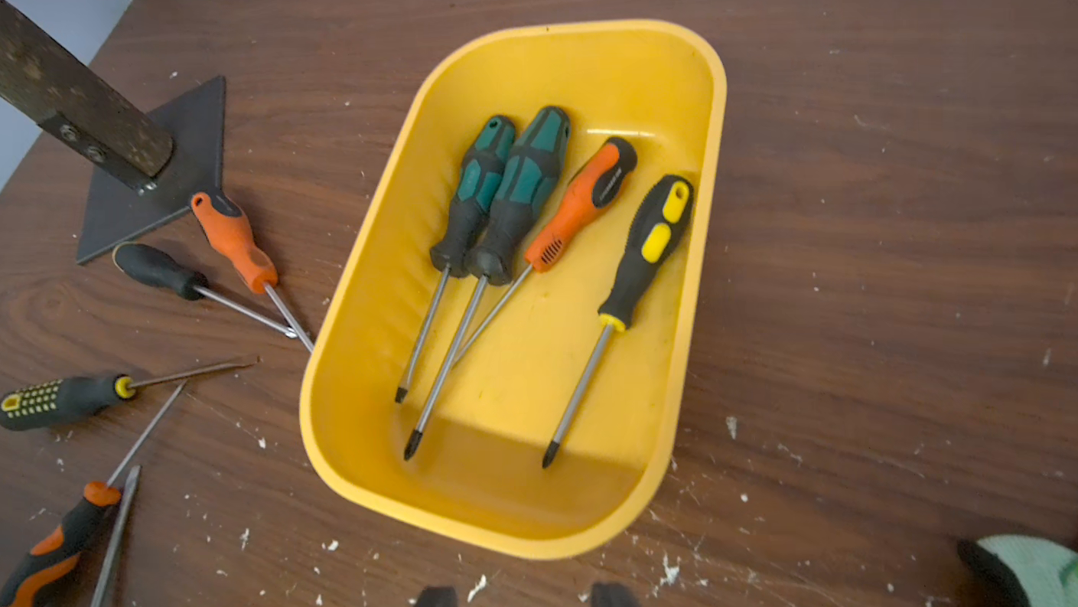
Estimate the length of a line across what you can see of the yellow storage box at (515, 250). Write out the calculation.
Real size ≈ 24.2 cm
Opposite edges: (467, 542), (553, 25)
Size in pixels = sqrt((553 - 467)^2 + (542 - 25)^2) = 524 px
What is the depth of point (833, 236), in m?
0.262
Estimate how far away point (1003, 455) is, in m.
0.206
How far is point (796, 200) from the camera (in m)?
0.275
